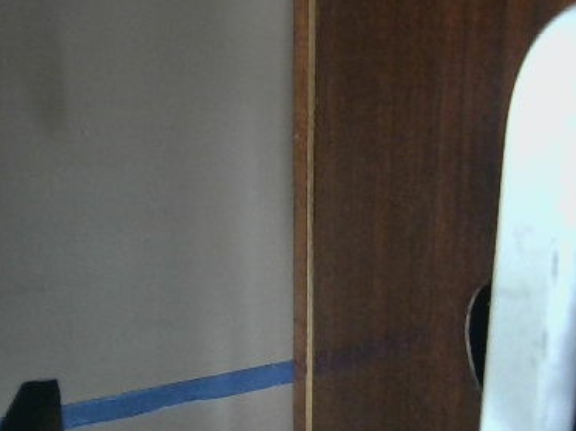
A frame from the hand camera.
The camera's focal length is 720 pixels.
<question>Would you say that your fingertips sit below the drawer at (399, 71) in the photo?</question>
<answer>Yes.</answer>
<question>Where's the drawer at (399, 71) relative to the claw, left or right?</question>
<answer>I'm going with right.</answer>
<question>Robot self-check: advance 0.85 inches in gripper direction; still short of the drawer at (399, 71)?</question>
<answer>yes</answer>
